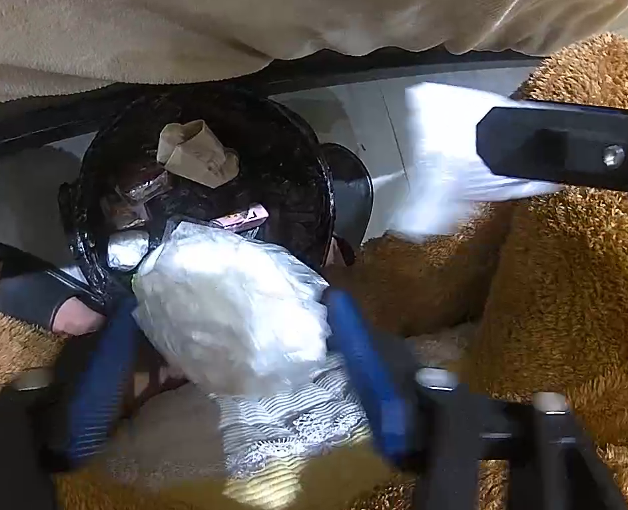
Is point (135, 184) nearer than 30 centimetres to the camera or not?
No.
is point (464, 299) nearer to camera compared to point (153, 179)
Yes.
Which is nearer to the camera, would you say: point (130, 509) or point (103, 206)? Answer in a sentence.
The nearer one is point (130, 509).
How far away from the viewer does point (261, 191) sit in cm? Tell me briefly.
Around 48.3 centimetres.
Report the point-to-point distance between point (464, 299) and point (186, 128). (Unit: cm) Answer in a sentence.
I get 33.4 centimetres.
So how far away from us is point (186, 128) in this picture in cm? Answer in a sentence.
I'd say 42.2 centimetres.
Not the pixel distance, the real one: how far is point (130, 509) from point (135, 184) in cm? Answer in a sentence.
I'd say 37.2 centimetres.
